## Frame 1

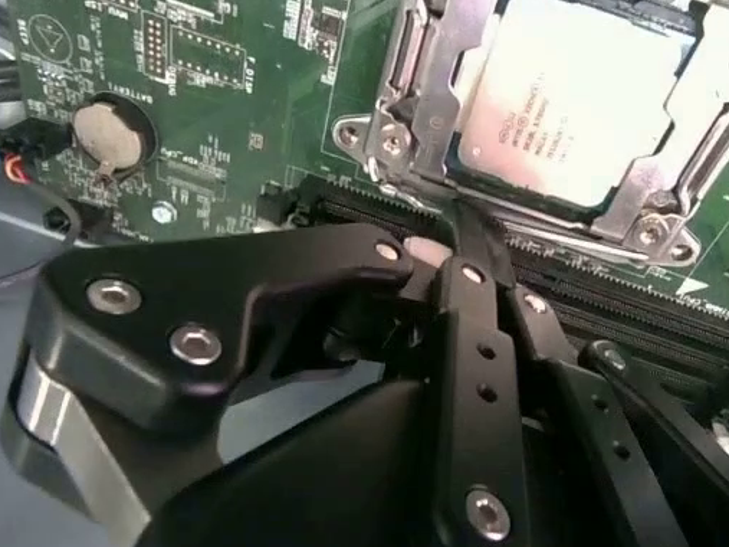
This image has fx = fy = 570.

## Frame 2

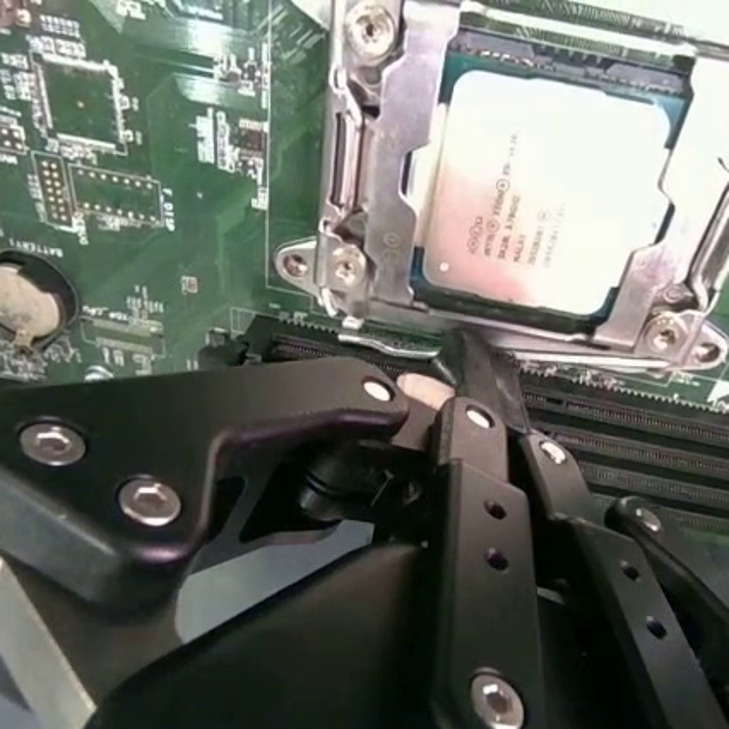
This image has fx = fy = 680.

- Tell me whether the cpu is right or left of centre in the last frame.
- right
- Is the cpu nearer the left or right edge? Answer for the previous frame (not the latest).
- right
